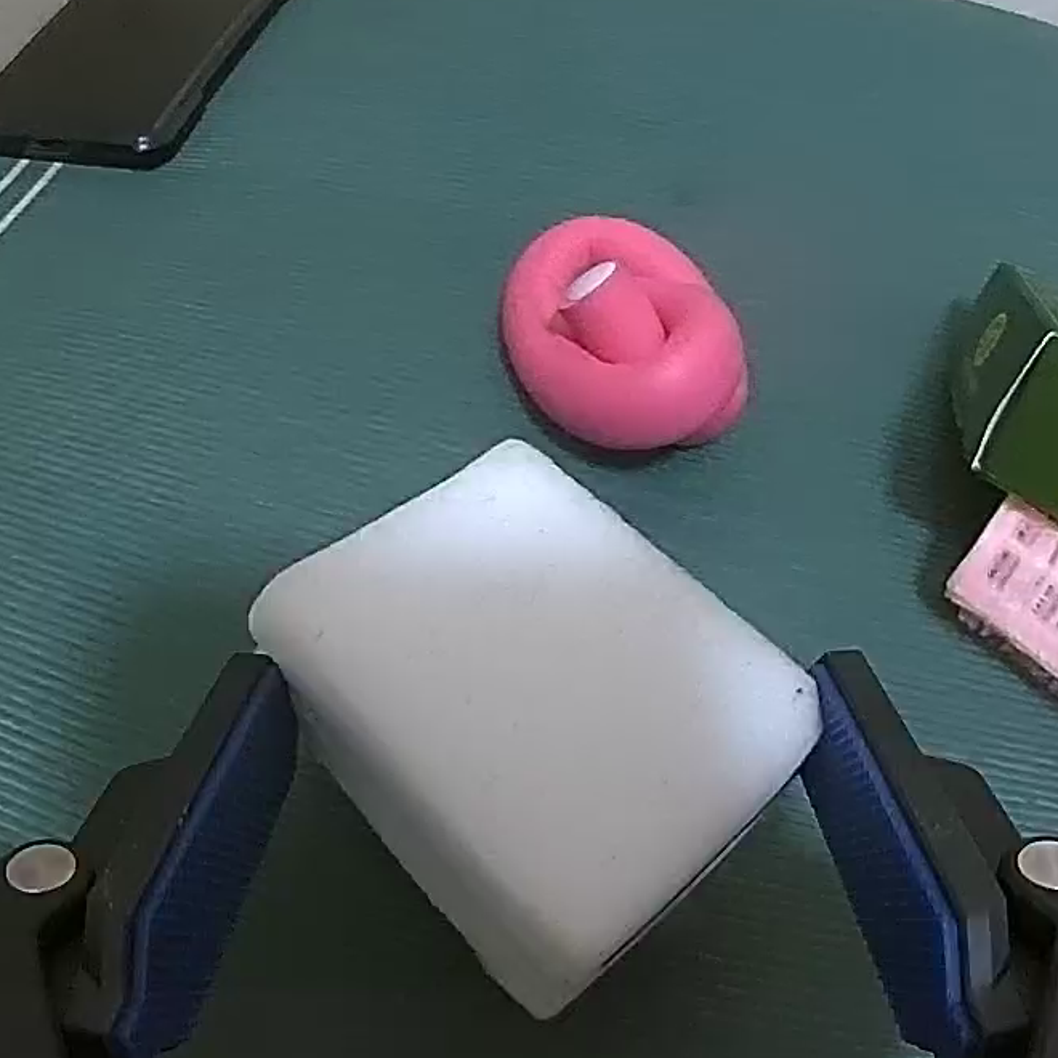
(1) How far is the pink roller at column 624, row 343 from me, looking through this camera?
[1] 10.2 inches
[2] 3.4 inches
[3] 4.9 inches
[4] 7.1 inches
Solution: 4
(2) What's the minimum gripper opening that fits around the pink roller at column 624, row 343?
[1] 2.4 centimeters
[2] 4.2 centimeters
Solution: 2
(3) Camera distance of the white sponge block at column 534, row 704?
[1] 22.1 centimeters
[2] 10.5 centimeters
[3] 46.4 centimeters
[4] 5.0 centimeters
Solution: 2
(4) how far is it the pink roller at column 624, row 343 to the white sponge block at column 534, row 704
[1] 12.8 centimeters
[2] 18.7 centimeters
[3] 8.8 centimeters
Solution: 3
